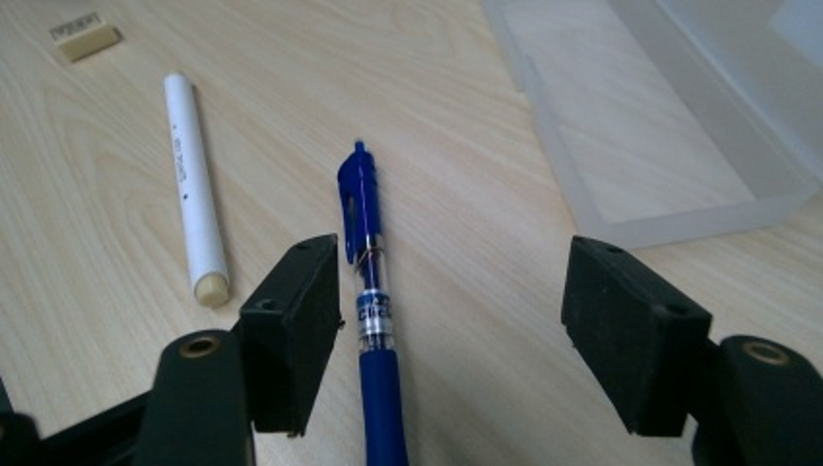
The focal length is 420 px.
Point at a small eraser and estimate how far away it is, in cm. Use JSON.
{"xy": [86, 33], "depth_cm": 25.6}
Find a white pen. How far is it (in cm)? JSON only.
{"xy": [204, 245], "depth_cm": 15.8}
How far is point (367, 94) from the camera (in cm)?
21.4
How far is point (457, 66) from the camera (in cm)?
21.9
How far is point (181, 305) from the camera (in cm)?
15.7
